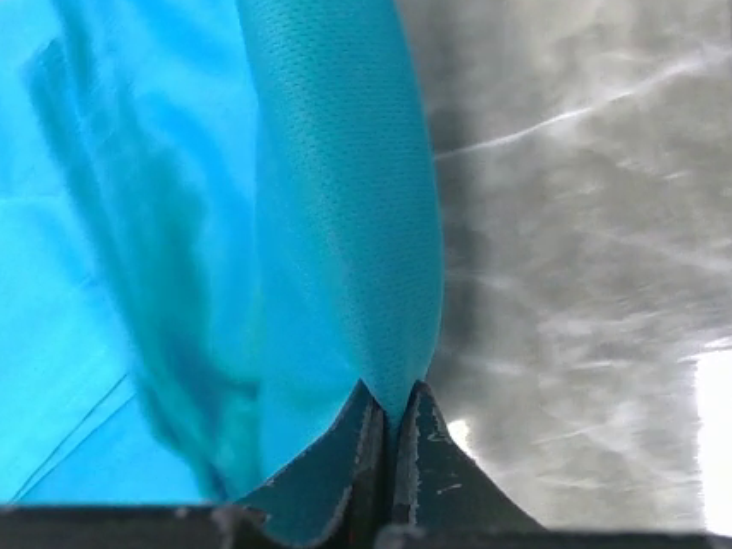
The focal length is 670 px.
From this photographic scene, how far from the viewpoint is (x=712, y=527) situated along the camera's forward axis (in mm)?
208

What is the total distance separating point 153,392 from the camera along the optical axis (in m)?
0.257

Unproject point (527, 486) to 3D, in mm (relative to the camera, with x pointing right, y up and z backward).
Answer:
(57, -74, -227)

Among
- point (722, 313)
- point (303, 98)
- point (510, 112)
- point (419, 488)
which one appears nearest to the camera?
point (419, 488)

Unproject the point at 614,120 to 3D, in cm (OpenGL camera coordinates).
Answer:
(8.4, 5.2, -22.2)

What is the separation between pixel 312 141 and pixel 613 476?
161 millimetres

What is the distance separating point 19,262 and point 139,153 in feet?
0.230

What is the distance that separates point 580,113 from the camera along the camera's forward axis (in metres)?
0.226

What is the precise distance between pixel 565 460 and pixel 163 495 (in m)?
0.151

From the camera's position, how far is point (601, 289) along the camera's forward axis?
22.2 cm

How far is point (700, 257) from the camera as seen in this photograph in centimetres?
21.3

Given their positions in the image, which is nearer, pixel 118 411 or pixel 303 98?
pixel 303 98

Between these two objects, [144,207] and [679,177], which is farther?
[144,207]

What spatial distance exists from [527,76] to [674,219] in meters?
0.070

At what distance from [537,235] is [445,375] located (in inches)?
2.32

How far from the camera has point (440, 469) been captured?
0.092 metres

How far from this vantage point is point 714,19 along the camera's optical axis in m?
0.214

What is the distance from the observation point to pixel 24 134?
27.6 centimetres

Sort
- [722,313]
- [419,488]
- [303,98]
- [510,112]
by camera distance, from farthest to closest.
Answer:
[510,112] > [722,313] > [303,98] > [419,488]

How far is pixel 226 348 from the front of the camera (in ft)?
0.819

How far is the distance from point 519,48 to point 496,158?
0.126 ft

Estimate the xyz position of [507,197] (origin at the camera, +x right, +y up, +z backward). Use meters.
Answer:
(0.049, 0.027, -0.232)
